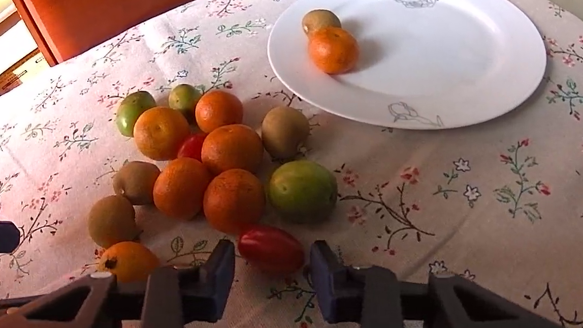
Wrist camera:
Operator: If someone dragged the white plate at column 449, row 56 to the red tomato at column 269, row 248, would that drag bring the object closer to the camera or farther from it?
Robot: Closer
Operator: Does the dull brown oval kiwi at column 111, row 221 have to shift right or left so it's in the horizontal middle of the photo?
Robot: Right
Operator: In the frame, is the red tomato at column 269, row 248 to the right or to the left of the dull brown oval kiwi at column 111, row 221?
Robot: Right
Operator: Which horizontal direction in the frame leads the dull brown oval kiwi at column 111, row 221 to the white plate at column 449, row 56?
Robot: Right
